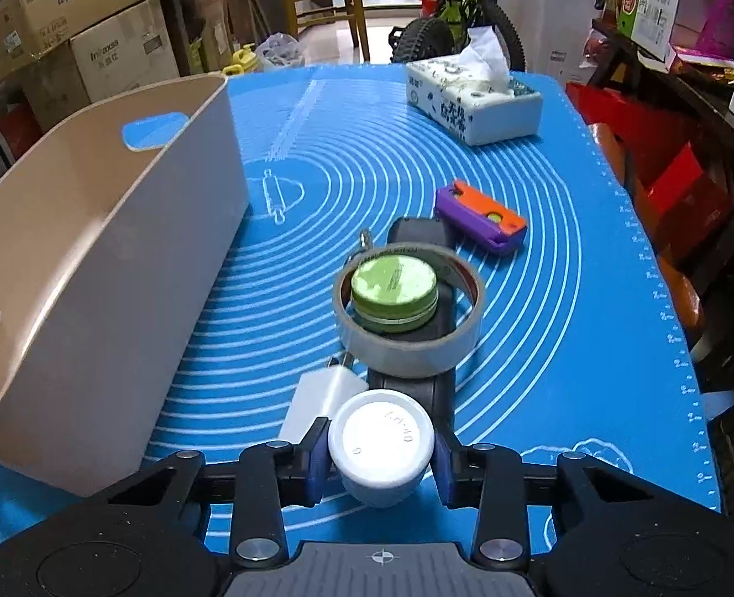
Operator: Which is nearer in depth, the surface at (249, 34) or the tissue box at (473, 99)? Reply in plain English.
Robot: Pretty sure it's the tissue box at (473, 99).
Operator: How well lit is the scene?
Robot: Fairly bright and clear
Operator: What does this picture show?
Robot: It shows a gripper holding a white container over a blue-covered table with various small items and a large cream bin on it.
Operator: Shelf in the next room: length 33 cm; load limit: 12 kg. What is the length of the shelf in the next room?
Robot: The shelf in the next room is 33 cm long.
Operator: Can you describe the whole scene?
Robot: A black gripper holds a white round-topped container above a blue mat printed with white curved lines. On the mat are a roll of tape, a green round tin, a white plug, a purple and orange item, a tissue box and a large cream bin. Cardboard boxes, a wheel and other household clutter can be seen in the background.
